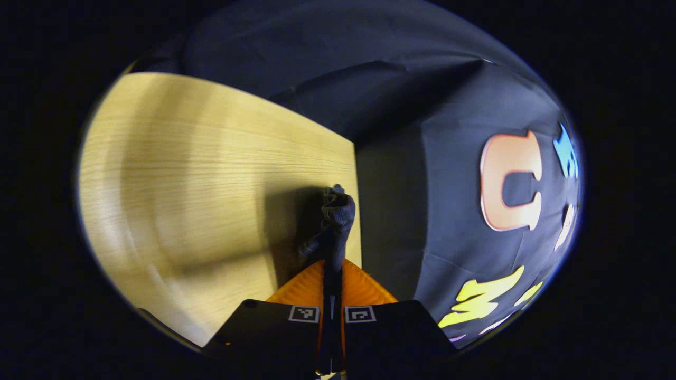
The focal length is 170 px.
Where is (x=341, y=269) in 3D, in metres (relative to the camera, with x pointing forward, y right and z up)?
(0.124, 0.004, -0.071)

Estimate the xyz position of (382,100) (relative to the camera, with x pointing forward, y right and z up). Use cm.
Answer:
(37.7, 12.2, 28.1)

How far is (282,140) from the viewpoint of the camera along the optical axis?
182 millimetres

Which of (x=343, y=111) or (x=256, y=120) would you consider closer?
(x=256, y=120)

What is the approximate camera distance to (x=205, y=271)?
8.3 cm

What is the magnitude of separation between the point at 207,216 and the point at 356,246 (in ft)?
1.21

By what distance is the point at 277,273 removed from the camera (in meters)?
0.15

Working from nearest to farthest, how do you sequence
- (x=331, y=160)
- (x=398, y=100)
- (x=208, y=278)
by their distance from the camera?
1. (x=208, y=278)
2. (x=331, y=160)
3. (x=398, y=100)

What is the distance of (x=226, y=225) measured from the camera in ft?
0.37

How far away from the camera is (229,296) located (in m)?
0.10

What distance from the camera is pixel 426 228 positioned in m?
0.34

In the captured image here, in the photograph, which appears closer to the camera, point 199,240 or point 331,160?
point 199,240

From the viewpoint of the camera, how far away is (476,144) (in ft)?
0.93

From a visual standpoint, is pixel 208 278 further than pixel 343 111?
No

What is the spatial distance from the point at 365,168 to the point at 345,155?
77 millimetres

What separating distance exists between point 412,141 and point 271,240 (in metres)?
0.36

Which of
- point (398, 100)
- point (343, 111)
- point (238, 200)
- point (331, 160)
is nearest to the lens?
point (238, 200)

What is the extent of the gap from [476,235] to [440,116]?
33.7 cm

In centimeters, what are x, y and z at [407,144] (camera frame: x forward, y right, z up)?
(35.0, 16.5, 12.6)

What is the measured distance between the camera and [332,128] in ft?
1.49

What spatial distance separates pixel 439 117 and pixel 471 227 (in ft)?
1.00

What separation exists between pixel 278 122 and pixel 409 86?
38.2cm

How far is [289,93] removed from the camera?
0.40m
